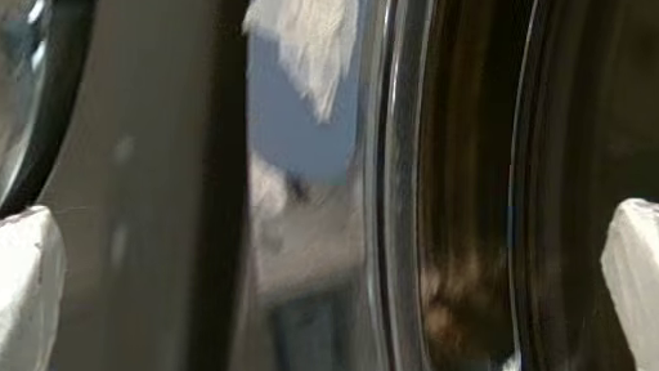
Is the separation between the spot at pixel (196, 86) and the camera under 800 millimetres?
[A] Yes [B] No
[A] Yes
In this photo, does the spot at pixel (176, 253) lie less than 700 millimetres from the point the shot was taken from?
[A] No [B] Yes
[B] Yes
Estimate, in the real 3D scene, the distance from the spot at pixel (176, 253) to the spot at pixel (125, 300).
[A] 42 millimetres [B] 12 millimetres [C] 79 millimetres [D] 23 millimetres
[A] 42 millimetres
